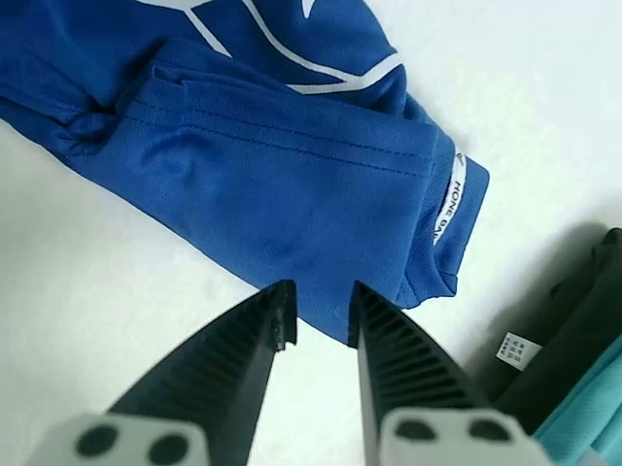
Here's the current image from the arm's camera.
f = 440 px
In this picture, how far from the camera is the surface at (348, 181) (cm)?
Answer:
~15.4 cm
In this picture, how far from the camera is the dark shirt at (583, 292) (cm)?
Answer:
~20.4 cm
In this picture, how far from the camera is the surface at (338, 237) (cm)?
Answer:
~15.9 cm
